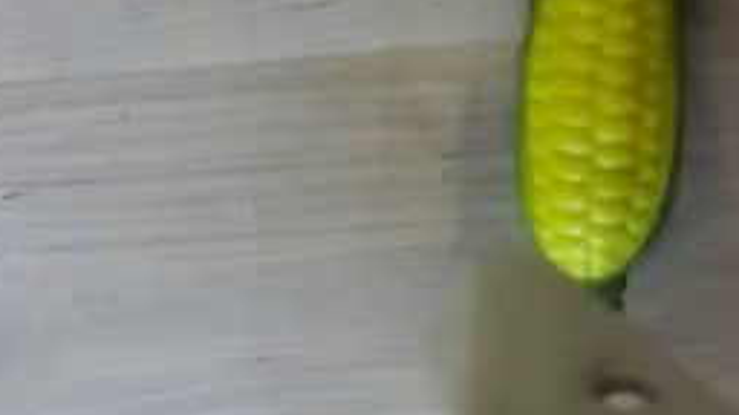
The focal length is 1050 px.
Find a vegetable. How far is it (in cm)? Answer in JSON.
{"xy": [598, 76], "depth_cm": 21.3}
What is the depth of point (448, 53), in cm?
24.0
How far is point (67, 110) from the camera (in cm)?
23.8
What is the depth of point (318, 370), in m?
0.26
